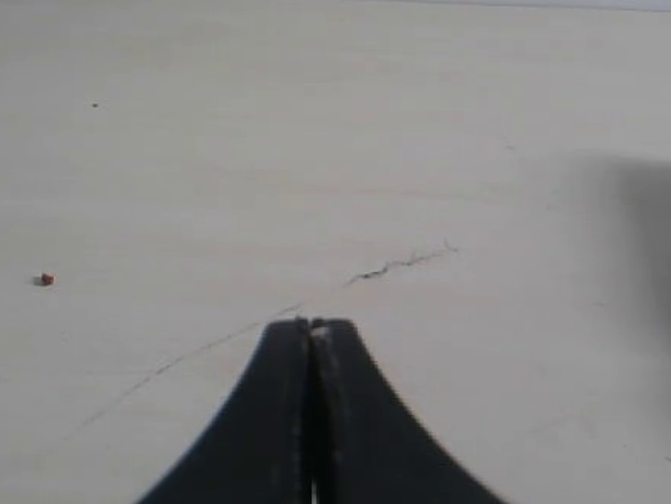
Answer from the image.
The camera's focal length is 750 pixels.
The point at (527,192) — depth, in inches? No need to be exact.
Close to 18 inches.
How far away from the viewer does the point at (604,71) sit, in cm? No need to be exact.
Close to 57 centimetres.
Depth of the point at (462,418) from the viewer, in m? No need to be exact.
Roughly 0.32 metres.
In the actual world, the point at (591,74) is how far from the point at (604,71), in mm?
Looks like 11 millimetres.
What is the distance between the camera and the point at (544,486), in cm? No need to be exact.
The camera is 30 centimetres from the point at (544,486).
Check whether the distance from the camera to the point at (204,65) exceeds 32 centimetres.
yep
